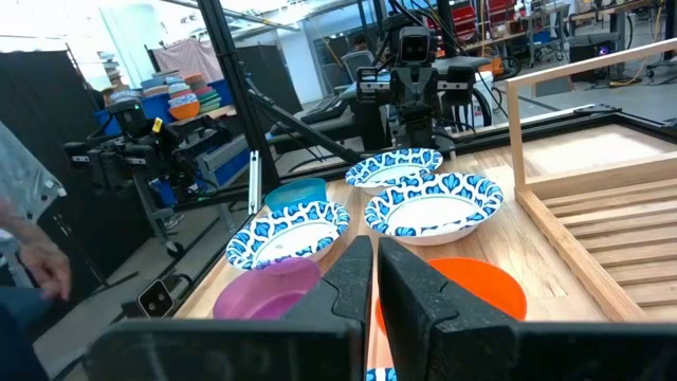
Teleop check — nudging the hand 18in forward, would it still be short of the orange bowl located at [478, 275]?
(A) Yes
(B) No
(B) No
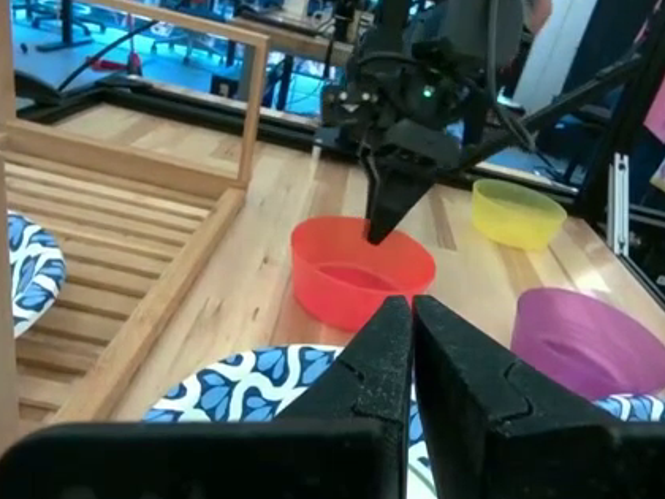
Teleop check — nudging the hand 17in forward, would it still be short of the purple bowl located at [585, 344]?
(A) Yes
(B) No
(B) No
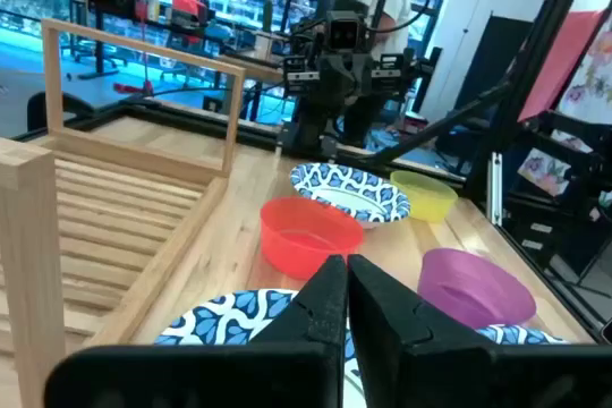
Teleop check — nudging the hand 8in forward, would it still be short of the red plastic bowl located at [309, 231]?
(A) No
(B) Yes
(B) Yes
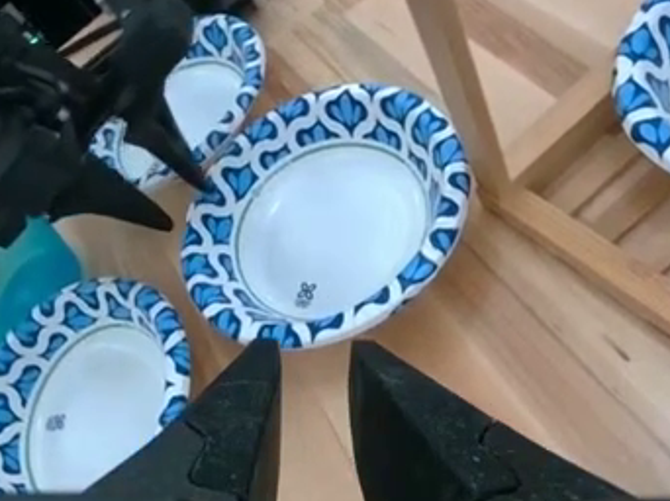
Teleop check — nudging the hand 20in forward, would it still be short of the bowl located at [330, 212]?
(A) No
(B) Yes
(A) No
